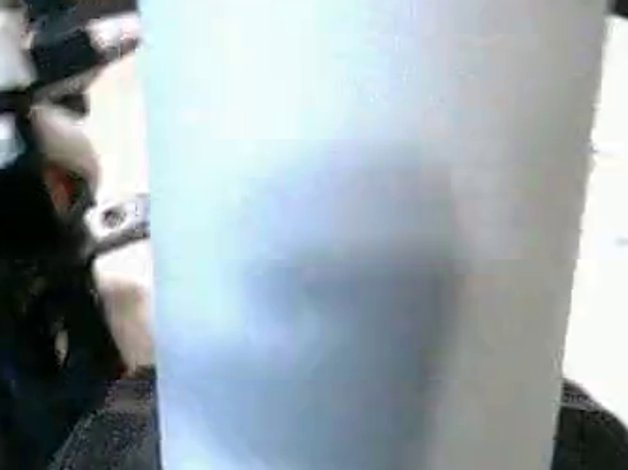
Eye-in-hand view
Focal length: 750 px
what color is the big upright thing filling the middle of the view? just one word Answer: white
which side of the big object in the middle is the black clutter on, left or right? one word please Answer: left
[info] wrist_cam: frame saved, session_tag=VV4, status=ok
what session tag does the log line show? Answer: the session tag in the log is VV4.
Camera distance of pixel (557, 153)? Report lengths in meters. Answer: 0.059
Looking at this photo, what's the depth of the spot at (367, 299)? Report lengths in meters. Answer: 0.058
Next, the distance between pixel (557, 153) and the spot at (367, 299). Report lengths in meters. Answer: 0.018
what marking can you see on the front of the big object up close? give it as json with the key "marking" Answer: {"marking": "blurry grey shadow"}
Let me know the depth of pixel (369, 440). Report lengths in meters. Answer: 0.060
